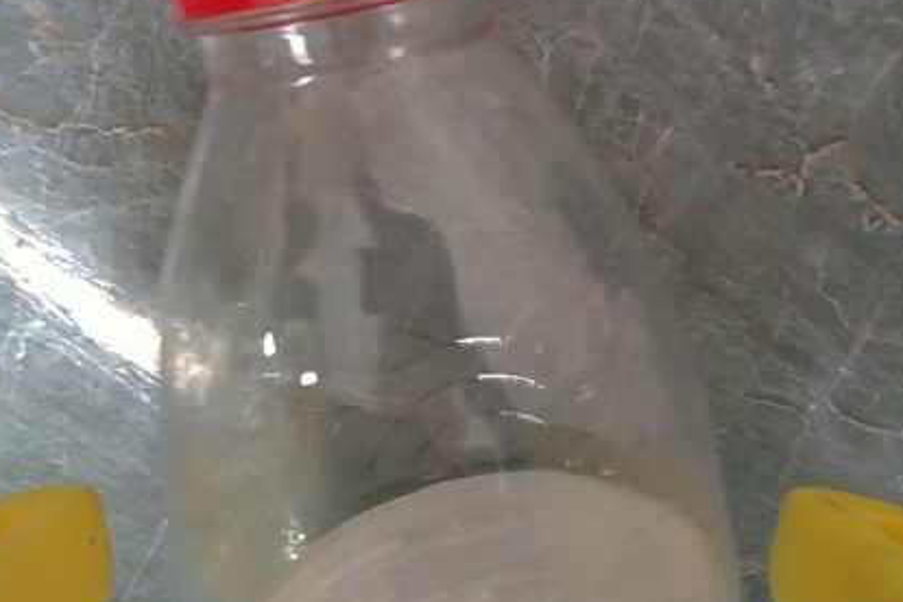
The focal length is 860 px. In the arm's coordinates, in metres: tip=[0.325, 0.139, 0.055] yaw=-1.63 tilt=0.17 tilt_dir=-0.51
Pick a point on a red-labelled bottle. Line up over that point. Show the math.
Red-labelled bottle: pixel (358, 197)
Where the gripper would land: (423, 376)
Gap right in the image: about -0.010 m
Gap up in the image: about 0.027 m
Image right, in the arm's axes = (cos(yaw), sin(yaw)) = (cos(-1.63), sin(-1.63)) = (-0.059, -0.998)
Image up, in the arm's axes = (-sin(yaw), cos(yaw)) = (0.998, -0.059)
Move = gap right * image right + gap up * image up = -0.010 * (-0.059, -0.998) + 0.027 * (0.998, -0.059) = (0.028, 0.008) m
Target = tip + move = (0.325, 0.139) + (0.028, 0.008) = (0.353, 0.147) m
Distance to move = sqrt(0.028^2 + 0.008^2) = 0.029 m
Lined up before moving (within 0.02 m)? 0.029 >= 0.02, so no
